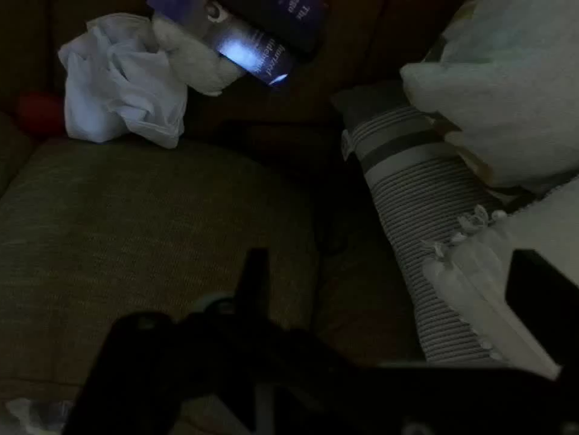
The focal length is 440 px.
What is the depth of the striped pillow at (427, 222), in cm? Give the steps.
True span ≈ 15.9 cm
Endpoints: (387, 239), (493, 196)
Span in the image = √((493 - 387)² + (239 - 196)²) = 114 px
Distance = focal length · true span / span in the image = 440 · 15.9 / 114 = 61.4 cm
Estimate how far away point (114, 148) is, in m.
0.73
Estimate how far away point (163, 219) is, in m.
0.65
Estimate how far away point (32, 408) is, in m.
0.59
